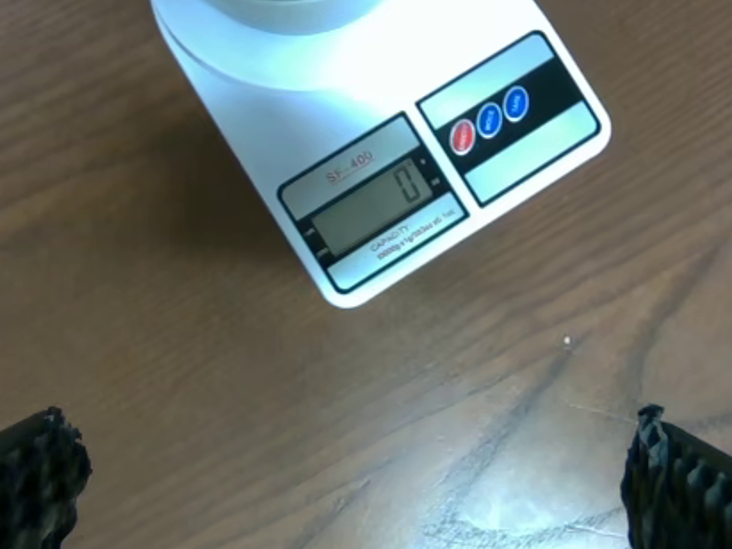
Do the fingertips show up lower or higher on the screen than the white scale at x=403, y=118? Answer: lower
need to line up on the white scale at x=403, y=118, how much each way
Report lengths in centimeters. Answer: 2.0 right and 1.2 up
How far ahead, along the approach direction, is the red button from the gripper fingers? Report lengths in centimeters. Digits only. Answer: 18.3
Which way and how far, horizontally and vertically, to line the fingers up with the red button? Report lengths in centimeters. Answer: 4.7 right and 0.4 up
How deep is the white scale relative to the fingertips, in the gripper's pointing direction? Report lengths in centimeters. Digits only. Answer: 18.5
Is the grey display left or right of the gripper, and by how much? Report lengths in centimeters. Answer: 1.7 right
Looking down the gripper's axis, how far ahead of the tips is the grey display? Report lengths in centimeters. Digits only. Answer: 16.9
